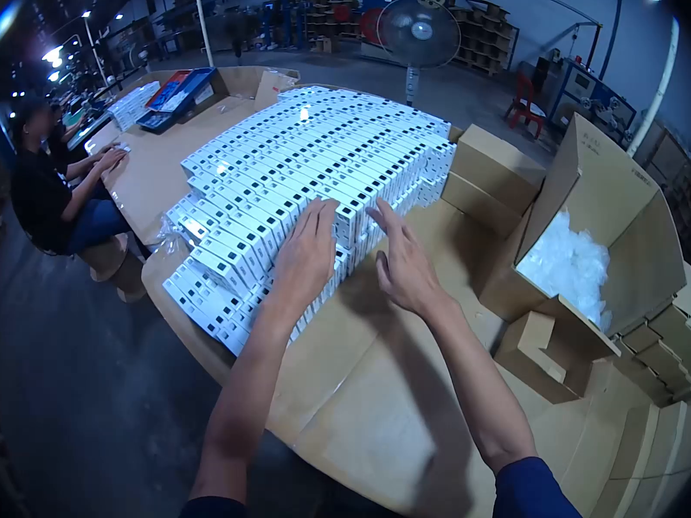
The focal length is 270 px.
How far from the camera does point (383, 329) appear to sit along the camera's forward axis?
0.50 m

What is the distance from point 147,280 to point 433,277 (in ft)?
2.17

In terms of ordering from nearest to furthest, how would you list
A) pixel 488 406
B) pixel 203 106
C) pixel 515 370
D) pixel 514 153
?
1. pixel 488 406
2. pixel 515 370
3. pixel 514 153
4. pixel 203 106

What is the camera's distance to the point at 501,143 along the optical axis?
49.8cm

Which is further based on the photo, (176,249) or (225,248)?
(176,249)

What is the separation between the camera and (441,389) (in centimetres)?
43.3

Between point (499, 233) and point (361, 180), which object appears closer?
point (361, 180)

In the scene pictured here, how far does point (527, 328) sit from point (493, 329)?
0.11 meters

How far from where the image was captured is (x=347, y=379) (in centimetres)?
44.9

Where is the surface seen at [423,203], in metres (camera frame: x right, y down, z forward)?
(0.198, -0.142, 0.651)

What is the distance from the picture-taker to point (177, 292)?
1.432 feet

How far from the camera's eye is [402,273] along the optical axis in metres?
0.34

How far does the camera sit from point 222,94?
1128mm

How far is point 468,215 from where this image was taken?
652mm

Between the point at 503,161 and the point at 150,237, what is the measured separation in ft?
3.06

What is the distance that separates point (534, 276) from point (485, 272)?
0.456 ft

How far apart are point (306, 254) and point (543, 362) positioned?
45.6 cm

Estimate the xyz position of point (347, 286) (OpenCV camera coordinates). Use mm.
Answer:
(4, 56, 554)

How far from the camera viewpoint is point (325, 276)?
0.36m

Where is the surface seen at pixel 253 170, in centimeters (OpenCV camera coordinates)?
(-18.0, -17.5, 48.4)

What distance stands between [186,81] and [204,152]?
3.590 ft

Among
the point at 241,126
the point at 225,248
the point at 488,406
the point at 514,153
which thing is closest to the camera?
the point at 488,406

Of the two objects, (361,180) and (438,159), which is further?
(438,159)
